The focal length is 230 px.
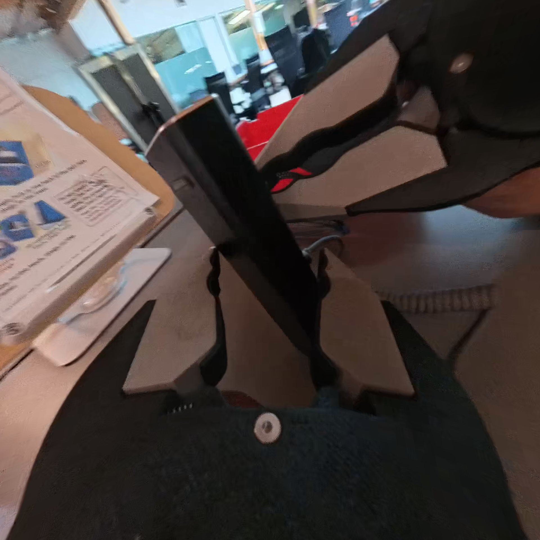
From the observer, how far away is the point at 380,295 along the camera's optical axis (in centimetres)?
19.5

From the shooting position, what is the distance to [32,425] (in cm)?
25.0

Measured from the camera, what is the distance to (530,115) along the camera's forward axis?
0.251ft

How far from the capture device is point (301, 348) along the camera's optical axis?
0.529 ft

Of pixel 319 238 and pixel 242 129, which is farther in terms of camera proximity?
pixel 242 129

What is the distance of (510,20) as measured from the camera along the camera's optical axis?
0.078 meters

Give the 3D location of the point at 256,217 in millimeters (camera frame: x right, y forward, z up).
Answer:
(-6, 93, 22)

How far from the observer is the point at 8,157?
265 millimetres

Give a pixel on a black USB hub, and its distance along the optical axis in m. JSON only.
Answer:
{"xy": [233, 189], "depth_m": 0.085}

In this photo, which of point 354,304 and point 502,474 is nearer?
point 502,474

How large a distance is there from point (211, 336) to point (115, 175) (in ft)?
1.165

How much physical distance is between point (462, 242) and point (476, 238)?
11mm

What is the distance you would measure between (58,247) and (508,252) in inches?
17.40

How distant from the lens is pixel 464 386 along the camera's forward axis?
13.4cm

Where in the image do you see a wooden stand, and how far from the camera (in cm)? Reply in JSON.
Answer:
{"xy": [107, 144], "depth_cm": 33.2}

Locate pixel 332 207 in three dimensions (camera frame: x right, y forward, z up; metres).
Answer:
(0.030, 0.109, 0.030)

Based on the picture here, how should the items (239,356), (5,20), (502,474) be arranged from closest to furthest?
(502,474) → (239,356) → (5,20)

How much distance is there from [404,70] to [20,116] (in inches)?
16.69

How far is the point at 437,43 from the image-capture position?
0.286 feet

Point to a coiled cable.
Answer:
(438,298)
